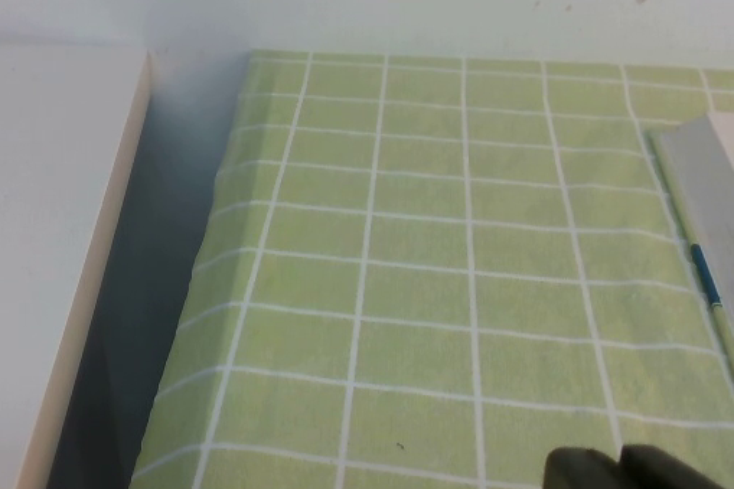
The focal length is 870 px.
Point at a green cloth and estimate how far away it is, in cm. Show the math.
Location: (456, 297)
Edges: (176, 338), (715, 338)
Size in the image = 715 - 176 = 539 px
Physical size ≈ 21.0 cm
Distance from the camera = focal length × physical size / size in the image = 870 × 21.0 / 539 = 33.9 cm
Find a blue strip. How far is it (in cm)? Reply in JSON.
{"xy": [702, 271], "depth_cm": 36.7}
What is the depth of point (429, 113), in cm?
47.4
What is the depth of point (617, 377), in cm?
32.7
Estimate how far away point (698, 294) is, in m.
0.358
